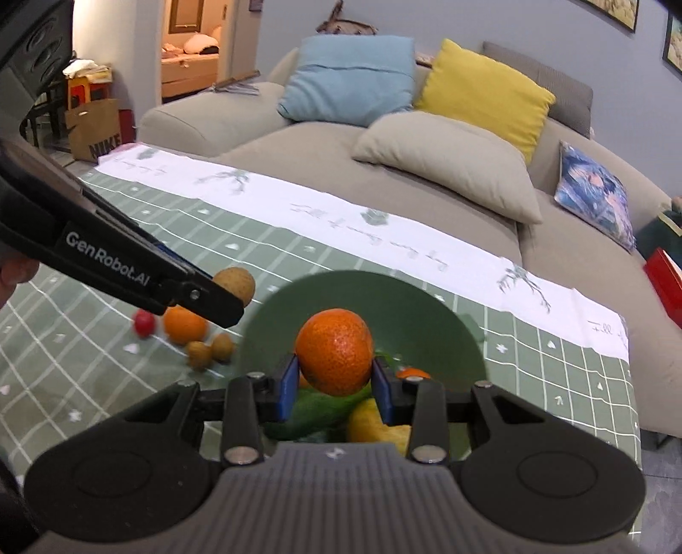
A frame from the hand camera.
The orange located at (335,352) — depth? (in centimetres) Around 13.1 centimetres.
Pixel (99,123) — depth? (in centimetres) Around 129.7 centimetres.
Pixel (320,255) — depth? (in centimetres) Around 43.5 centimetres.
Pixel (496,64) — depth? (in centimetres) Around 79.2 centimetres.
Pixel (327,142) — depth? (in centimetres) Around 76.4 centimetres.
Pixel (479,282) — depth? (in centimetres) Around 45.4 centimetres.
